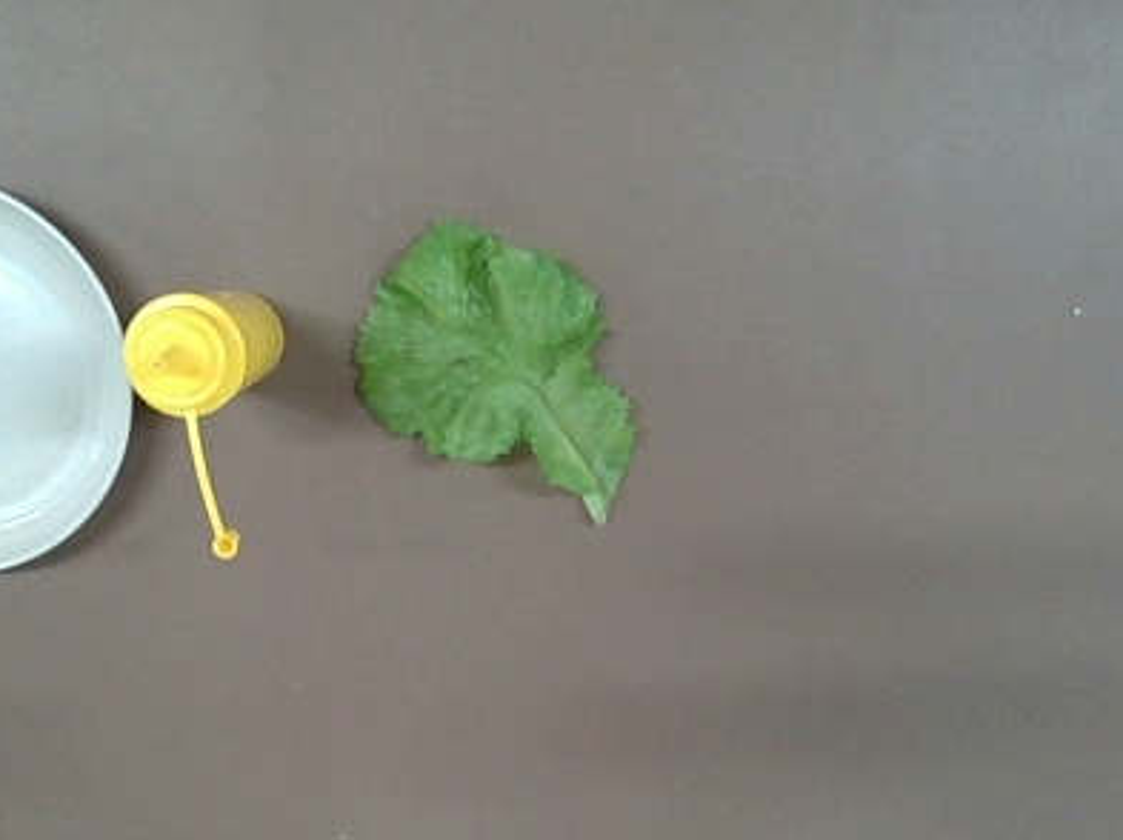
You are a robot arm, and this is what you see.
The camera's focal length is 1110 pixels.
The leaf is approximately 14.2 cm in width.
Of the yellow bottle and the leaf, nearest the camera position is the yellow bottle.
